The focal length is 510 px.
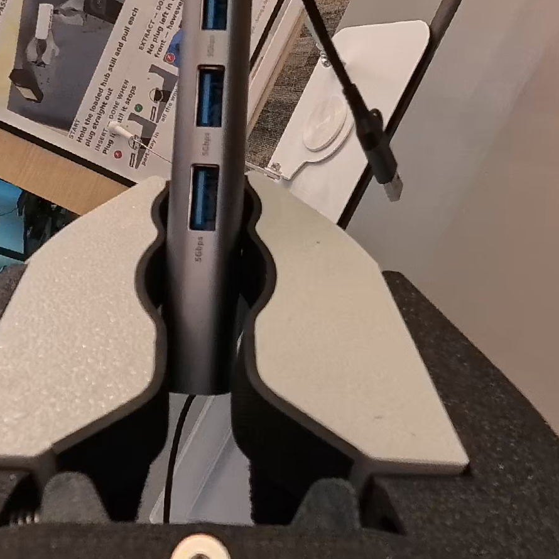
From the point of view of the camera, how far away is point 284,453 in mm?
74

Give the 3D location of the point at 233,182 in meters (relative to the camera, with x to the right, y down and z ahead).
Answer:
(-0.010, -0.020, 0.095)

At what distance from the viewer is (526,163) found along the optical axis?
347 millimetres

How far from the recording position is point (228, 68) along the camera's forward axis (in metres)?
0.09

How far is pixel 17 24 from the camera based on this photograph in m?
0.35

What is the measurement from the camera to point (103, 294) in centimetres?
8.5

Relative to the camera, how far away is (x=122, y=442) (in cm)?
7.0

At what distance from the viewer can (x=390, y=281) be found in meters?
0.10

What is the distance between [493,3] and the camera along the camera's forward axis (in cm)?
40.3

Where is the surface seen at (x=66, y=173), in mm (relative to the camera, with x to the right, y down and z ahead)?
(-177, -90, 386)

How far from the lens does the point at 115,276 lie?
89mm
